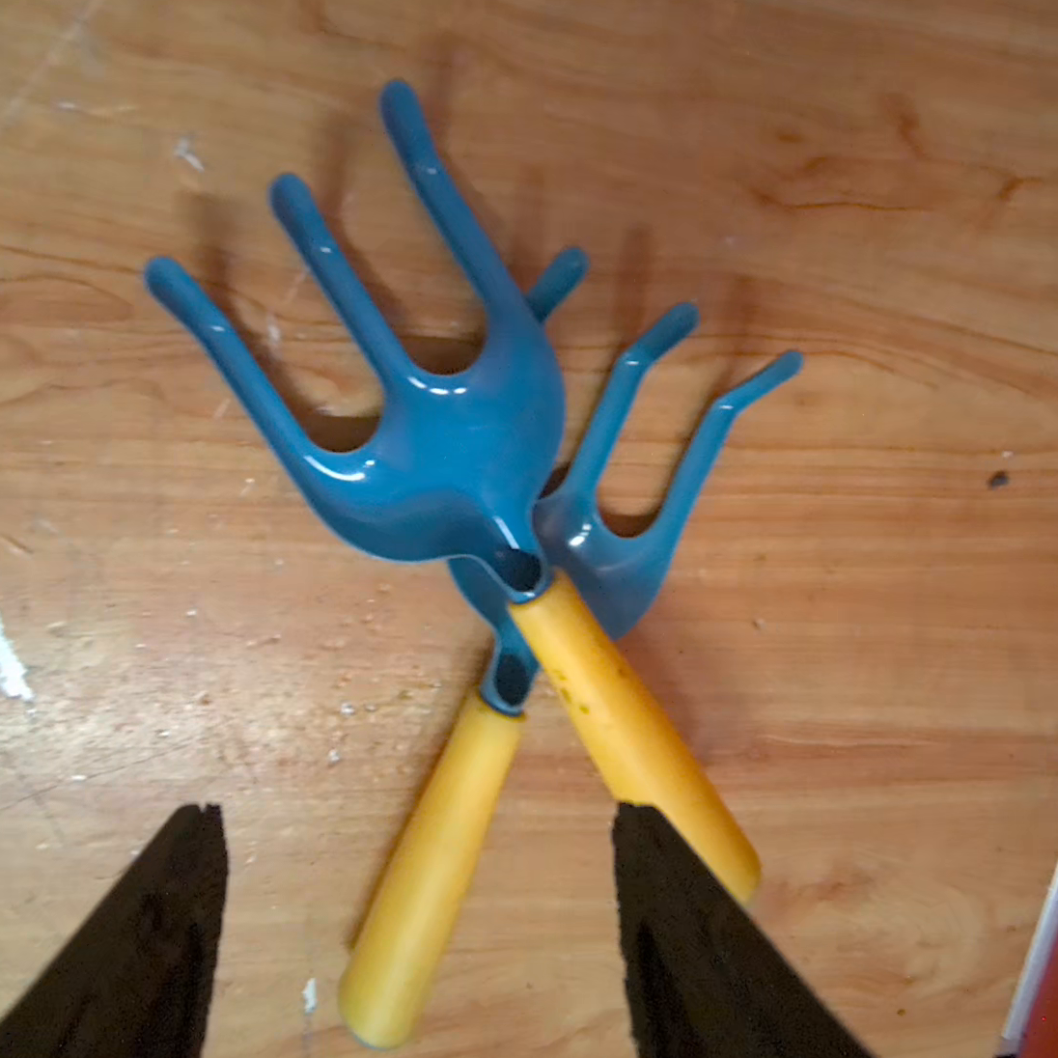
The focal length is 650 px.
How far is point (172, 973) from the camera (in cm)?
7.7
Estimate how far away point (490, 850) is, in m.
0.212
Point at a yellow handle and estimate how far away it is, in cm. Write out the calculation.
Location: (423, 887)
Opposite edges: (391, 857), (468, 886)
Apparent size = sqrt((468 - 391)**2 + (886 - 857)**2) = 82 px
Actual size ~ 2.4 cm
Depth = focal length * actual size / apparent size = 650 * 2.4 / 82 = 19.0 cm
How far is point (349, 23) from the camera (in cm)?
15.2
